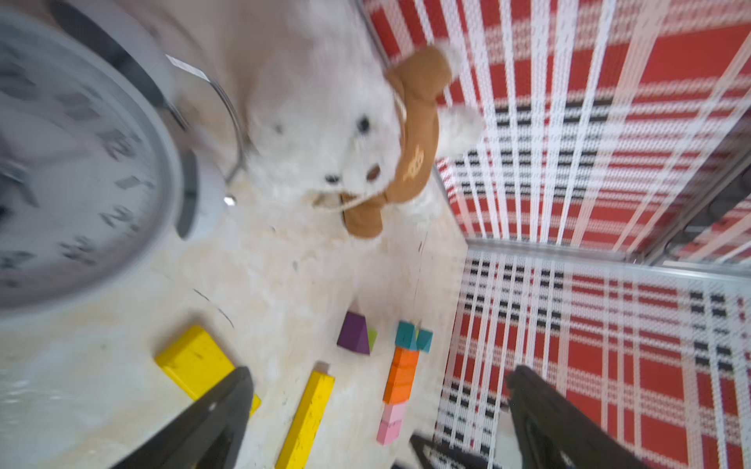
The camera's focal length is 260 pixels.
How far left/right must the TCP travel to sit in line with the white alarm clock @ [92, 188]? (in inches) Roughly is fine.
Should be 5 in to the left.

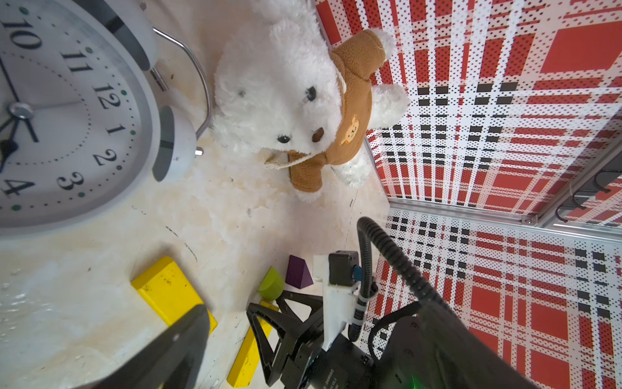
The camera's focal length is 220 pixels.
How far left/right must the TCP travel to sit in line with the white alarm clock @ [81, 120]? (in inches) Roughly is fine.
Should be 5 in to the left.

